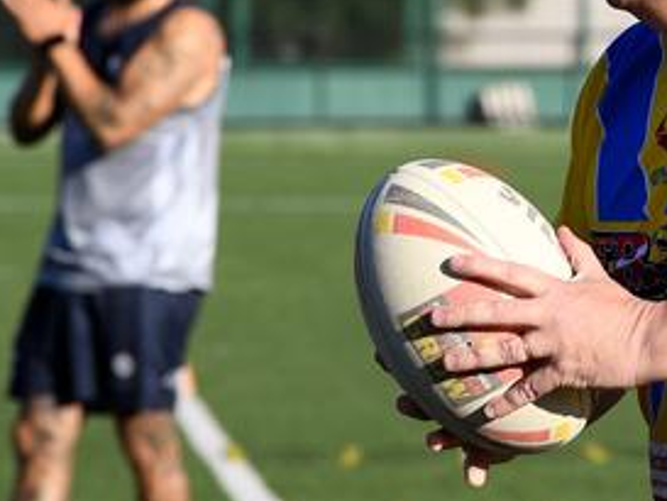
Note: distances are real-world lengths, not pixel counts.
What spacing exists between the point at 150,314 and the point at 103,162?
461 mm

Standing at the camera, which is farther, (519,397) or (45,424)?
(45,424)

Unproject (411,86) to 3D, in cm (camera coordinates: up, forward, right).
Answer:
(262, 4500, 125)

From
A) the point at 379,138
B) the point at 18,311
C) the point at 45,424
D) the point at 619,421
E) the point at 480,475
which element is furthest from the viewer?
the point at 379,138

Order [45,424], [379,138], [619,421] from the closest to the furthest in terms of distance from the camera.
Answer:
[45,424]
[619,421]
[379,138]

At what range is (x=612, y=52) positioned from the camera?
163 inches

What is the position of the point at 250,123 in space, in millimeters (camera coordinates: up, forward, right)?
(1998, 44380, -1304)

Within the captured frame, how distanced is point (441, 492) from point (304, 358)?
14.4ft

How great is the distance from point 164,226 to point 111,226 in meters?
0.16

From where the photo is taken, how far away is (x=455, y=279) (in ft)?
11.8

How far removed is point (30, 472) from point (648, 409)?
4366 millimetres

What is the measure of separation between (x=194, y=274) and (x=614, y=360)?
510cm

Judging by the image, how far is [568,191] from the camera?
4.17 meters

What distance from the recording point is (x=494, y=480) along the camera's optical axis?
1106 centimetres

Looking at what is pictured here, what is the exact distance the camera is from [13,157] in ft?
114

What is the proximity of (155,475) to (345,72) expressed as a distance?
36.9 metres

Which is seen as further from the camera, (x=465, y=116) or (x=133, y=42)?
(x=465, y=116)

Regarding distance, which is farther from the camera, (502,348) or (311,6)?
(311,6)

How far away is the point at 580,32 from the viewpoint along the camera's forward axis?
45722mm

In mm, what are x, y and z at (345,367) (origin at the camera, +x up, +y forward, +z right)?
(-614, 14782, 64)

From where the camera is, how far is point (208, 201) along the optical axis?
27.5ft

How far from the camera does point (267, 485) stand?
11.1 meters

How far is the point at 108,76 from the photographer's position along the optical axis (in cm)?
826
